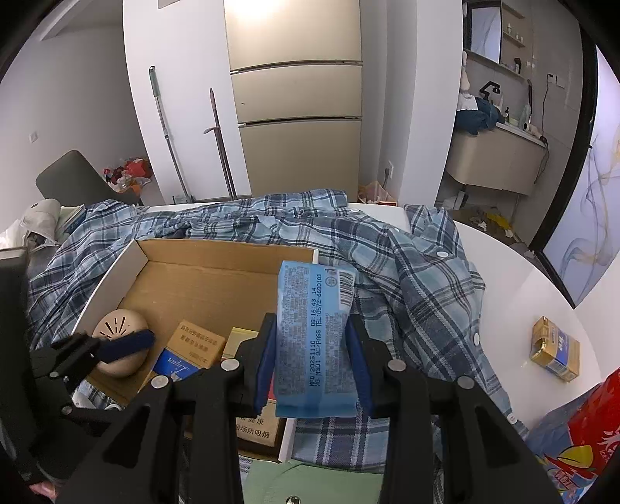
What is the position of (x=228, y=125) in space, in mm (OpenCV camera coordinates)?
(-519, -852, 1287)

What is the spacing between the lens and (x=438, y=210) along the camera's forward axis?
12.22 inches

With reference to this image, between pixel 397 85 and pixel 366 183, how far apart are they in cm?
76.5

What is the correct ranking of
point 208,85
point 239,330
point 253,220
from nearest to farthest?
point 239,330
point 253,220
point 208,85

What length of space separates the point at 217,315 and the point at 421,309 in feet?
0.608

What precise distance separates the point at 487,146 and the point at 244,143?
1.218 m

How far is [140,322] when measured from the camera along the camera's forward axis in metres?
0.192

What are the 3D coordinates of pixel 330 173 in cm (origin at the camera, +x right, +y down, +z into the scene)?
(9.5, -38.8, 103.3)

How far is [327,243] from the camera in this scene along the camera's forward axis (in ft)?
0.891

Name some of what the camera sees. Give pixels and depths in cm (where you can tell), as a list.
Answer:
- light blue tissue pack (314,337): 10.7 cm
- blue plaid shirt (419,279): 19.1 cm
- red snack bag (584,426)
- white table (522,294)

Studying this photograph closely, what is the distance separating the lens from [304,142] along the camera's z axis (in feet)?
3.043

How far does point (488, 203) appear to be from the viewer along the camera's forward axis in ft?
5.218

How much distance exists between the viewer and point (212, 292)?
0.774 feet

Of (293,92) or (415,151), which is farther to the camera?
(415,151)

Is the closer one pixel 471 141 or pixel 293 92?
pixel 293 92

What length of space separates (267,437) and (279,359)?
7.1cm

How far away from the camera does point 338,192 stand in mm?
366

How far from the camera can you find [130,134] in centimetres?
211.8
